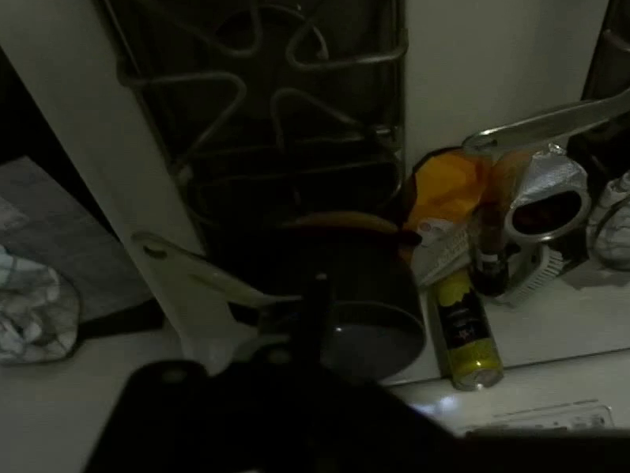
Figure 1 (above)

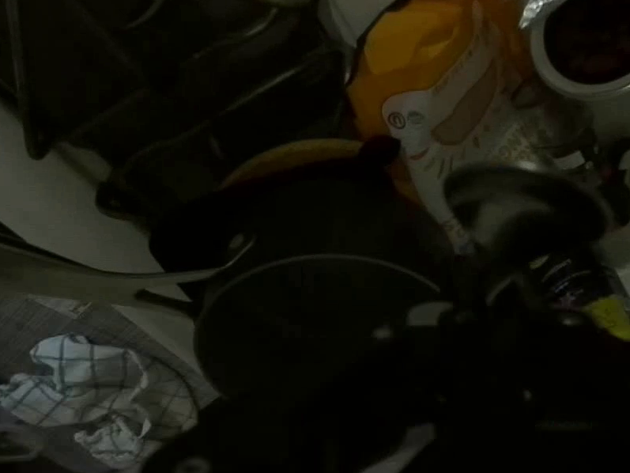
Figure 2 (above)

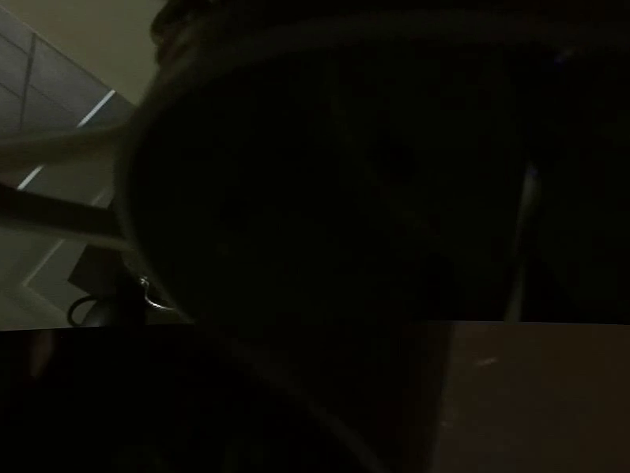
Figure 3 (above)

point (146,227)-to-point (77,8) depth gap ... 16cm
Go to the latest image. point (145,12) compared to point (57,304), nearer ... point (145,12)
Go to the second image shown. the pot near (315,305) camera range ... 32cm
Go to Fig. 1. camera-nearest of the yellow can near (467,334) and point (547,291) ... the yellow can near (467,334)
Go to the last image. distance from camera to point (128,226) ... 13cm
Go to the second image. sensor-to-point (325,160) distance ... 37cm
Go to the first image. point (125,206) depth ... 57cm
